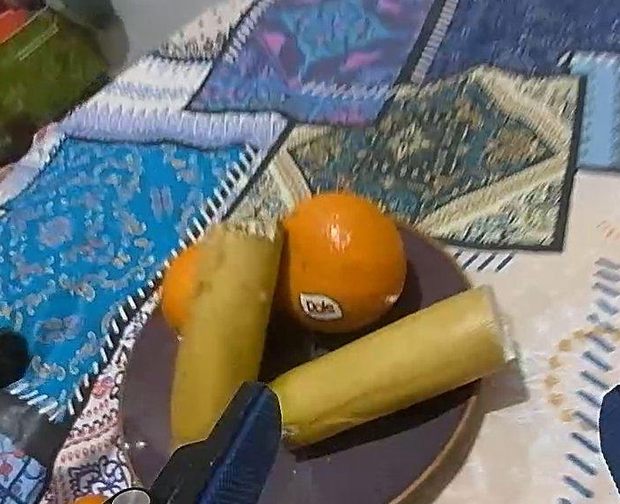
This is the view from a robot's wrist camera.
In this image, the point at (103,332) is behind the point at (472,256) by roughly 2.0 inches.
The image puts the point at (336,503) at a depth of 8.3 inches.
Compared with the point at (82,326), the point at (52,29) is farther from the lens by 41.5 inches.
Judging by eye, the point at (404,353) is 8.3 inches from the camera.
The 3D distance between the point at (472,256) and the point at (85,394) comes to 9.7 inches.
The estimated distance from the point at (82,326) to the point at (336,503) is 9.2 inches.
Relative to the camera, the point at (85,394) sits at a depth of 12.4 inches.
